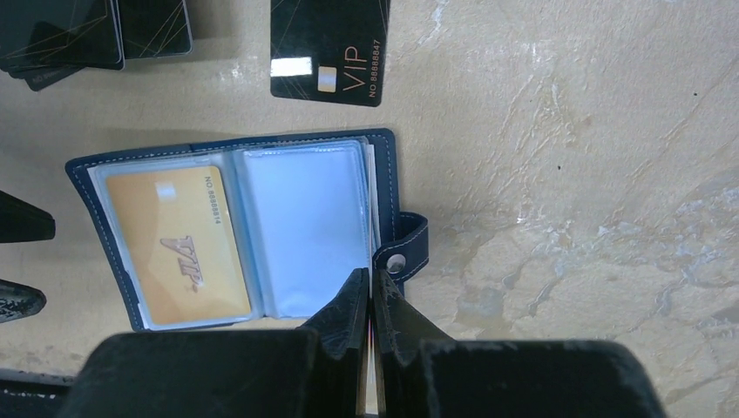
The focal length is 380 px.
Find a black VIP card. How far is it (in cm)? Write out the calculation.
Location: (329, 32)
Opposite edges: (271, 51), (384, 53)
Size in pixels = sqrt((384 - 271)^2 + (53 - 51)^2) = 113 px
Actual size ≈ 5.3 cm
Distance = focal length * actual size / size in pixels = 380 * 5.3 / 113 = 17.8 cm
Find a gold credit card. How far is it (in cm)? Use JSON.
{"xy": [170, 206], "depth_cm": 18.8}
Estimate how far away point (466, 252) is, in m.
0.196
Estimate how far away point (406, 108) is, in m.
0.177
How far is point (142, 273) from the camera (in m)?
0.201
